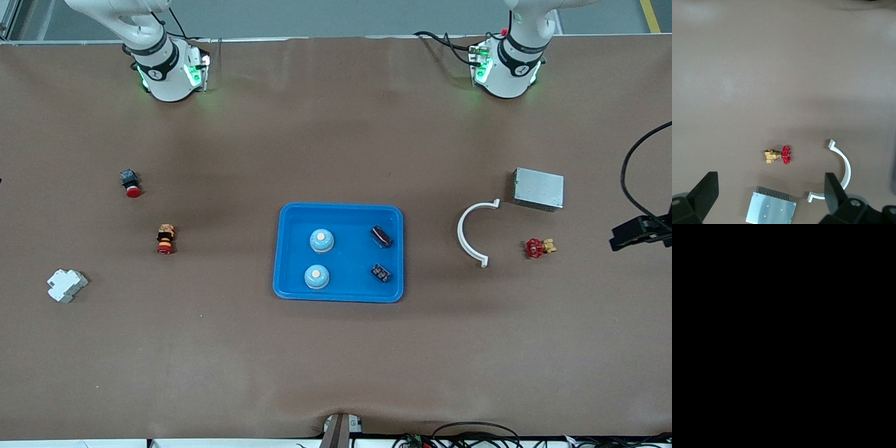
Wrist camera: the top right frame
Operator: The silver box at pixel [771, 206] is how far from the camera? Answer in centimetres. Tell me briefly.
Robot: Along the camera's viewing axis, the silver box at pixel [771, 206] is 51.9 cm out.
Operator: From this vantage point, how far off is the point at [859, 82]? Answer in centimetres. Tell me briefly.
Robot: Along the camera's viewing axis, the point at [859, 82] is 52.3 cm out.
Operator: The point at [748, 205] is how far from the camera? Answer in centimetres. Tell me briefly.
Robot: Along the camera's viewing axis, the point at [748, 205] is 55.9 cm out.
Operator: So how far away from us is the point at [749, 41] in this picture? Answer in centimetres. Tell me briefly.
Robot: Relative to the camera, the point at [749, 41] sits at a depth of 51.0 cm.
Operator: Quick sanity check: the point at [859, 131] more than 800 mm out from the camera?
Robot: No.
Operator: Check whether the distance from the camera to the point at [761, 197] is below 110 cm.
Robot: Yes.
